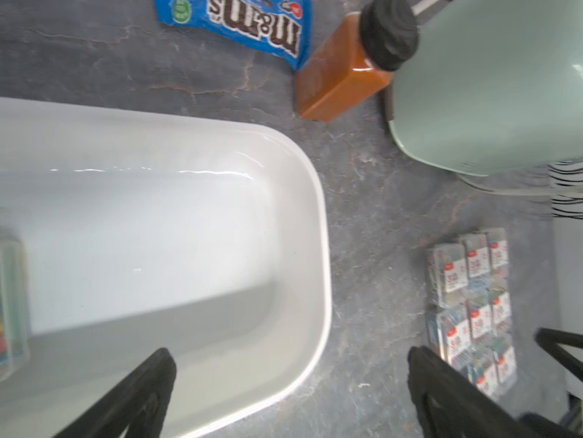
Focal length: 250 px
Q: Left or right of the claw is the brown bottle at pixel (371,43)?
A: Right
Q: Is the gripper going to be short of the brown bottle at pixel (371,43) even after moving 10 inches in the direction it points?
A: No
